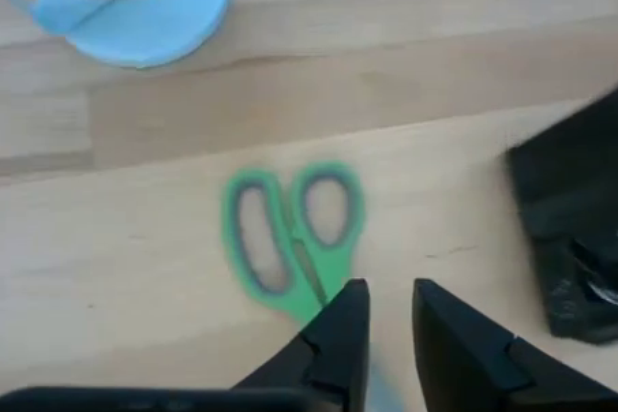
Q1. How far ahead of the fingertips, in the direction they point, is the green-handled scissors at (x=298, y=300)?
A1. The green-handled scissors at (x=298, y=300) is 10.7 centimeters ahead.

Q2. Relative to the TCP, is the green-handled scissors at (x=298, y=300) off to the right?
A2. nope

